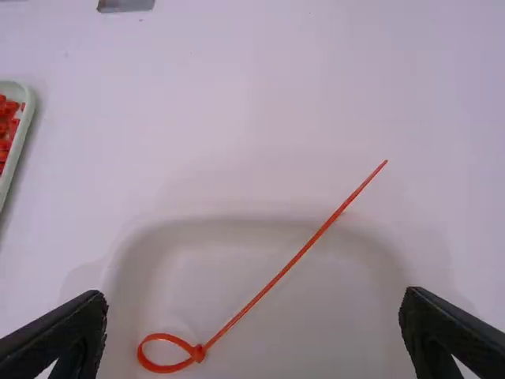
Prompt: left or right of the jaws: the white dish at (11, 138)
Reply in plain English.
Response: To bring the tool in line with the white dish at (11, 138), nudge it left.

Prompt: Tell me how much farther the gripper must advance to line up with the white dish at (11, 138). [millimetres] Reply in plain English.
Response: In the pointing direction, the distance still to close between the jaws and the white dish at (11, 138) is 194mm.

